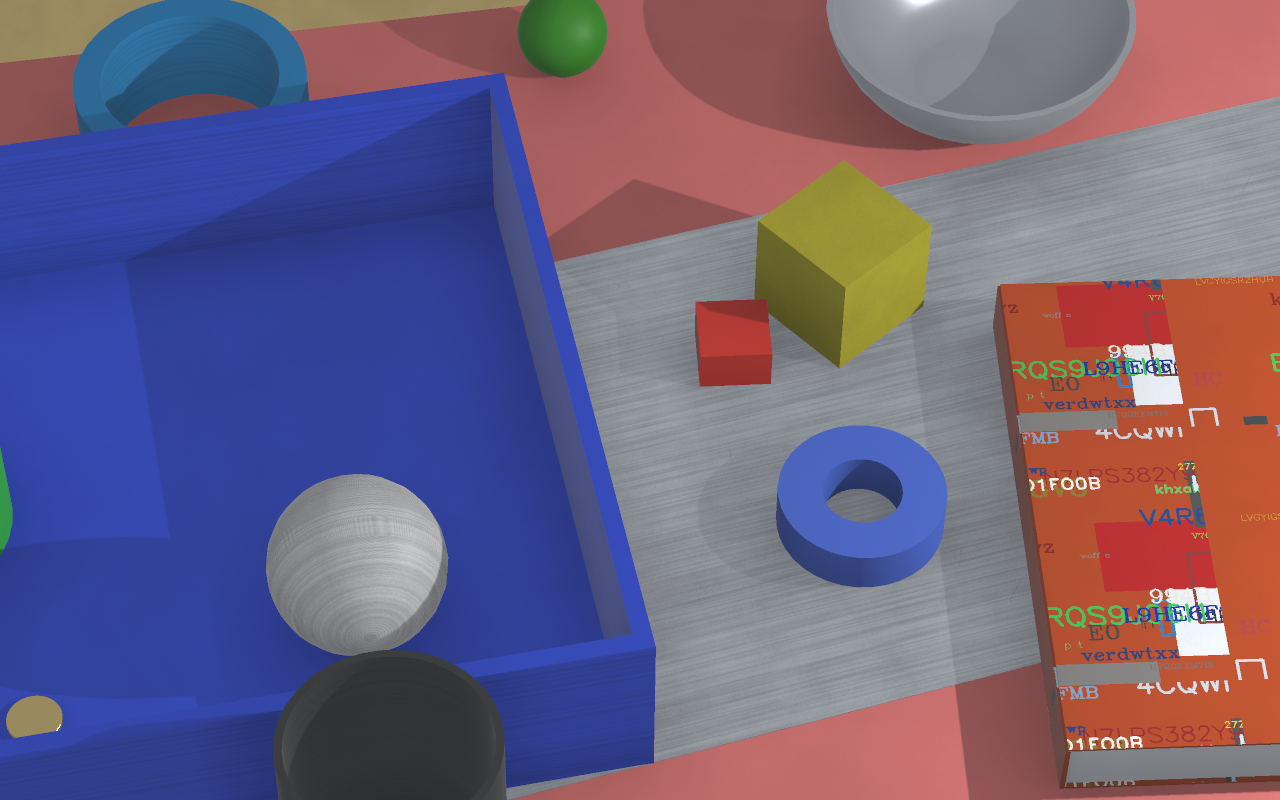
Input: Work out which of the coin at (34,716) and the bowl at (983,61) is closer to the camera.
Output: The coin
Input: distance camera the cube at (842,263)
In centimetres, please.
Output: Around 147 cm
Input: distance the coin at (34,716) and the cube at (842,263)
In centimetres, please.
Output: Around 37 cm
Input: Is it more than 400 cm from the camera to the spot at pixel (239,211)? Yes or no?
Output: No
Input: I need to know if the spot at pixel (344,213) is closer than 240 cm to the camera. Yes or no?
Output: Yes
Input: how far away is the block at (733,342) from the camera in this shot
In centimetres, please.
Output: Around 149 cm
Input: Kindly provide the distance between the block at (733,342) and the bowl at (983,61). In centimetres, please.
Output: Around 21 cm
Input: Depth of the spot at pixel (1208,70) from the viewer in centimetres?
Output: Around 162 cm
